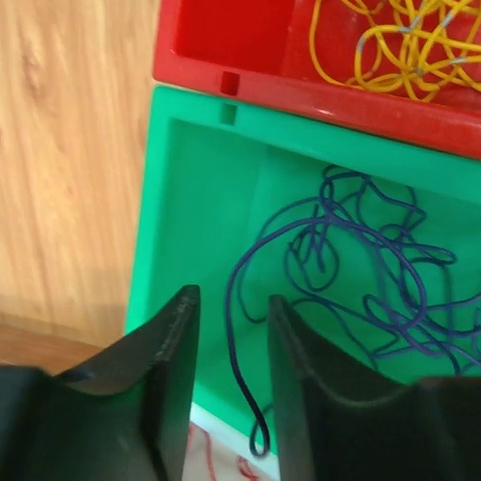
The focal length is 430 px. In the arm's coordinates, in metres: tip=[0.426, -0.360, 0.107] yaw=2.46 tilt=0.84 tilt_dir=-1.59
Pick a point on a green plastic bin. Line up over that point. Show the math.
Green plastic bin: pixel (237, 157)
Spot straight below the gripper: (327, 251)
Error right in the picture ≈ -0.035 m
Error up in the picture ≈ 0.045 m
Picture right, in the arm's axes = (cos(yaw), sin(yaw)) = (cos(2.46), sin(2.46)) = (-0.777, 0.630)
Picture up, in the arm's axes = (-sin(yaw), cos(yaw)) = (-0.630, -0.777)
Move = error right × picture right + error up × picture up = -0.035 × (-0.777, 0.630) + 0.045 × (-0.630, -0.777) = (-0.001, -0.057) m
Target = tip + move = (0.426, -0.360) + (-0.001, -0.057) = (0.425, -0.417) m
Distance to move = √((-0.001)² + (-0.057)²) = 0.057 m
Lined up before moving (within 0.02 m)? 0.057 ≥ 0.02, so no
